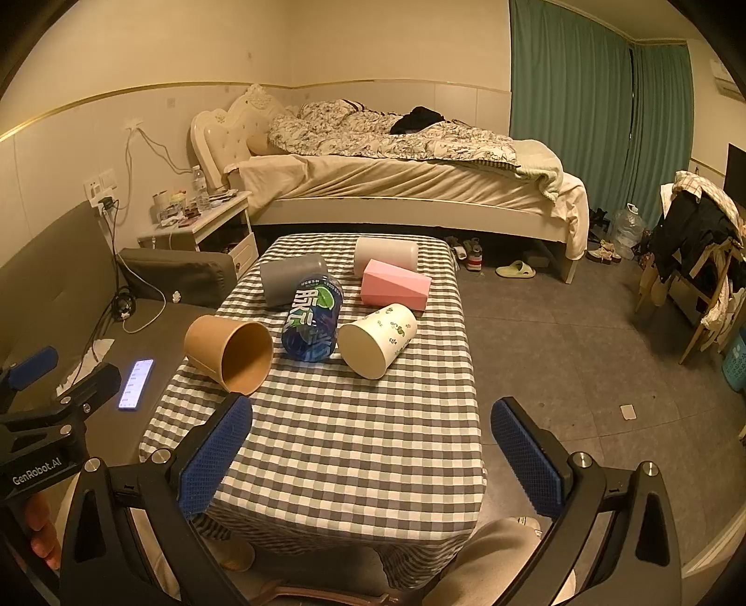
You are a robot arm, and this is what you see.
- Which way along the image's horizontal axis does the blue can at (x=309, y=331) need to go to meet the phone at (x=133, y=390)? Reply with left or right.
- Left
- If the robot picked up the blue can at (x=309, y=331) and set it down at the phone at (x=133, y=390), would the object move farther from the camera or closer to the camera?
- Farther
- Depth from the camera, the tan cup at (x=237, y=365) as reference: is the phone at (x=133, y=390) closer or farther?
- Farther
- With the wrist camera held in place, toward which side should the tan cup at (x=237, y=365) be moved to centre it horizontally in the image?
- Right
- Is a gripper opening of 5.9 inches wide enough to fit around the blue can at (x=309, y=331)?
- Yep
